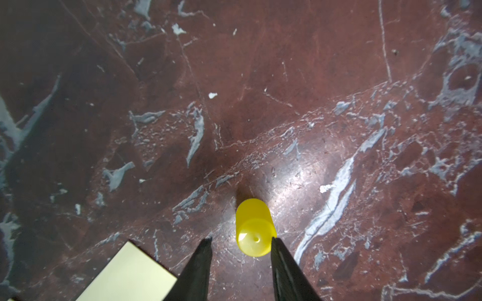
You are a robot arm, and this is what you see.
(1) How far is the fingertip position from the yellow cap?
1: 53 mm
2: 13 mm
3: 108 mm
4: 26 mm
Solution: 2
